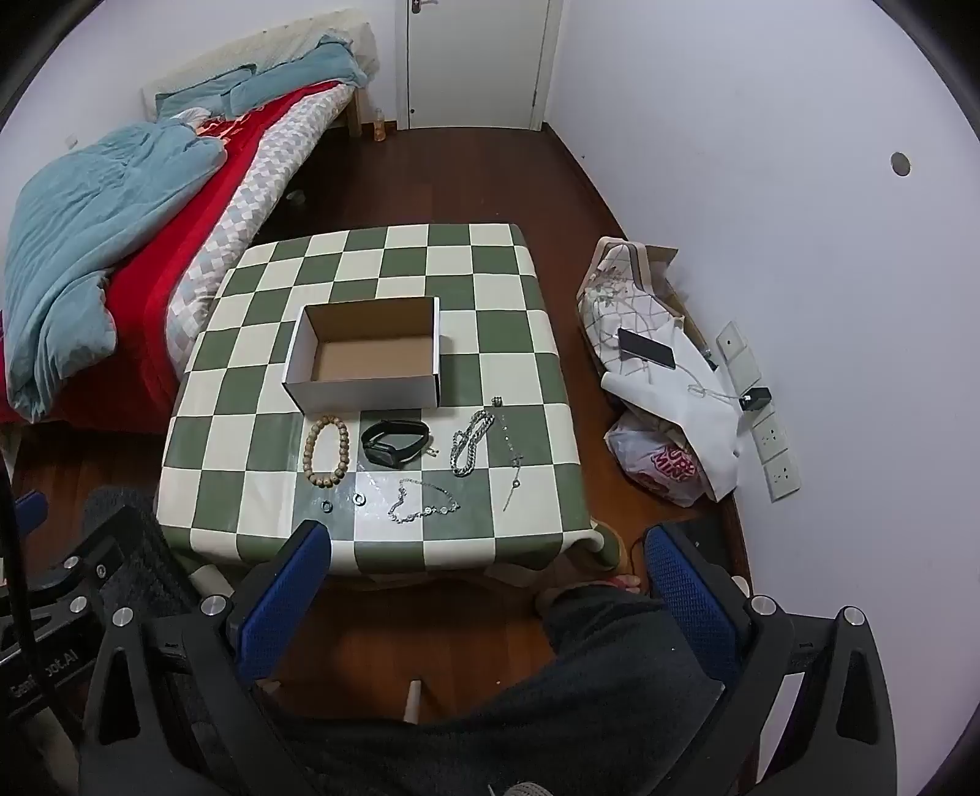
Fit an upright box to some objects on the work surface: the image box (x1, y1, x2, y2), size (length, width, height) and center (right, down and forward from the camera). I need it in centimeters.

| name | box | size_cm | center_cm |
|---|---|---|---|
| black smart wristband | [361, 420, 430, 468] | [7.7, 5.1, 3.3] | [-11.0, 5.0, 41.7] |
| open cardboard box | [283, 297, 440, 416] | [19.0, 14.0, 6.8] | [-15.8, -5.4, 45.3] |

